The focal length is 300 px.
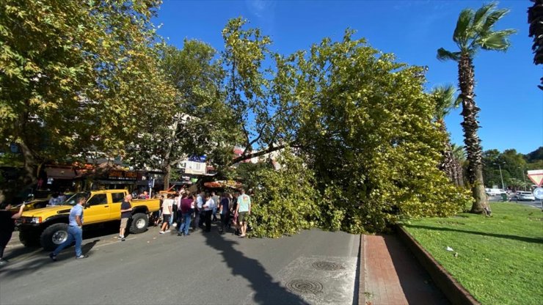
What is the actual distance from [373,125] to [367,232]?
4.63 meters

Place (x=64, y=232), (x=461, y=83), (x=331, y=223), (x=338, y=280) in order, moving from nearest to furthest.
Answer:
(x=338, y=280), (x=64, y=232), (x=331, y=223), (x=461, y=83)

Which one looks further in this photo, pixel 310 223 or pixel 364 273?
pixel 310 223

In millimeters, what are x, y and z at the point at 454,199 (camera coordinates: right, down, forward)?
(8475, 2157, 13820)

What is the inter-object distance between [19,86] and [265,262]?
7618 mm

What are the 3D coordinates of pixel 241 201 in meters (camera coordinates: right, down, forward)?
(-1.20, 1.96, 11.81)

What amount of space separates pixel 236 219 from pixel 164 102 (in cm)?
681

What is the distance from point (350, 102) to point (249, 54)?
5020 mm

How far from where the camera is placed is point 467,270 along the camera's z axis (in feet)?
19.3

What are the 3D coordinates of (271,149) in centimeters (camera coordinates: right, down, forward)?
(2, -17, 1573)

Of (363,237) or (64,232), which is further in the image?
(363,237)

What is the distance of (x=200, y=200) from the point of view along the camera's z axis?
1421 centimetres

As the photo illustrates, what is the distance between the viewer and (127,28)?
1009 centimetres

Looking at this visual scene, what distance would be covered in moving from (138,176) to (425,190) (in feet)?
78.8

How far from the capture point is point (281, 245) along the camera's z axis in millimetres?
10156

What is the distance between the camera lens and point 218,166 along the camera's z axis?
1789cm

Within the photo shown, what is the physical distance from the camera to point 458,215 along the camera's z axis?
16.1 meters

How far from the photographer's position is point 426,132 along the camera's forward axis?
14.2 m

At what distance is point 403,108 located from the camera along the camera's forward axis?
13695 mm

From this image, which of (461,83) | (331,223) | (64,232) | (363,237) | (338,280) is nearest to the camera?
(338,280)

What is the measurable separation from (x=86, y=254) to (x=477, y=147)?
18.7m

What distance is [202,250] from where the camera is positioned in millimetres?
9273

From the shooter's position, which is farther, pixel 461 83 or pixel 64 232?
pixel 461 83
